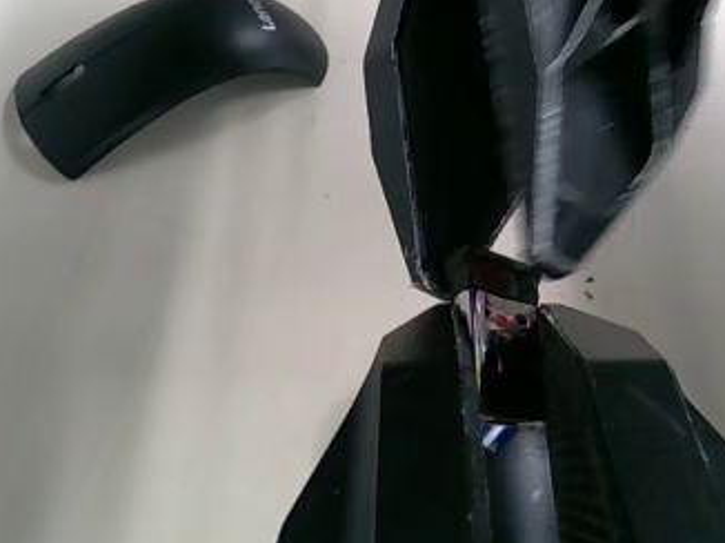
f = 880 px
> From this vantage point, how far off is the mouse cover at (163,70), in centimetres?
I'd estimate 30.1 cm.
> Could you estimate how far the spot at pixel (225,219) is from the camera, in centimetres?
29.0 cm.
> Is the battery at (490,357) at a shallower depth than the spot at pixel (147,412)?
yep
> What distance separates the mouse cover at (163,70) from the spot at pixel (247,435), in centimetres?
My estimate is 13.2 cm.
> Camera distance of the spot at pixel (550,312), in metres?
The camera is 0.091 m from the spot at pixel (550,312).
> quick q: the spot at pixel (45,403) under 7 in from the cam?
nope
